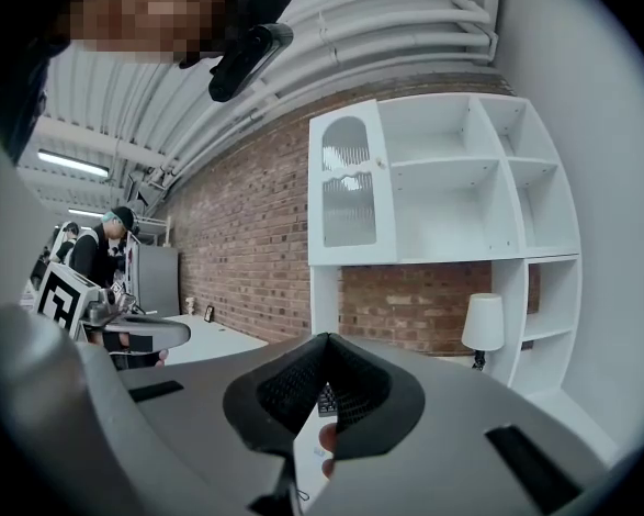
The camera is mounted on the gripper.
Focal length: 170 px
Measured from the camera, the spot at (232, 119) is 108.3 centimeters away.
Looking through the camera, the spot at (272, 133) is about 117.5 centimeters away.
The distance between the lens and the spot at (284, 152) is 109.8 centimeters.
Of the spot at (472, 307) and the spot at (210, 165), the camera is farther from the spot at (210, 165).
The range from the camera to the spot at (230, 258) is 130.2 centimeters.
